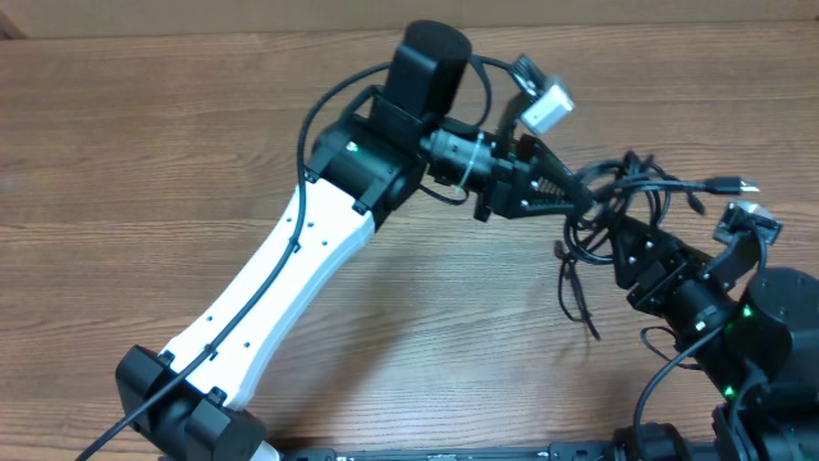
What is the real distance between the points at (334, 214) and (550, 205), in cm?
20.9
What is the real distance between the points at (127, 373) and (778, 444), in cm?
46.0
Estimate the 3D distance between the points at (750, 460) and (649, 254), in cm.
19.4
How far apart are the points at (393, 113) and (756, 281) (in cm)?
30.6
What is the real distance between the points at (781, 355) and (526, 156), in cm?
23.8
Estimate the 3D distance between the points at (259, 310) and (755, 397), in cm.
37.5
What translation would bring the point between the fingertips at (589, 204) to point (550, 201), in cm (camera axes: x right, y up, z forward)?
-3.5, 0.2, 0.2
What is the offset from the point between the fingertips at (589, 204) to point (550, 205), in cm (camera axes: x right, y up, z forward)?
-3.7, -0.1, -0.4
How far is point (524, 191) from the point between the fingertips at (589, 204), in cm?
6.4
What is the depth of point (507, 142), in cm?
51.6
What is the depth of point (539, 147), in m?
0.530
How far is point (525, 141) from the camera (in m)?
0.527
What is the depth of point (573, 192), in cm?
53.2
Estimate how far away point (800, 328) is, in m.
0.398
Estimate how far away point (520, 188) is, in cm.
53.3
